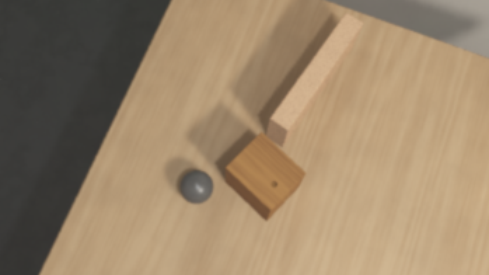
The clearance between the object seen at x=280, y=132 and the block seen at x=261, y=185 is 1.8 centimetres.
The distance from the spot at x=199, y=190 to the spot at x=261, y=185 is 7.6 centimetres.
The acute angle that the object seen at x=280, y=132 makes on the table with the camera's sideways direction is 55°.
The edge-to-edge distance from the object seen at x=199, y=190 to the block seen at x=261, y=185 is 1.5 centimetres.
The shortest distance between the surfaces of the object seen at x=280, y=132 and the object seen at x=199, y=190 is 8.7 centimetres.
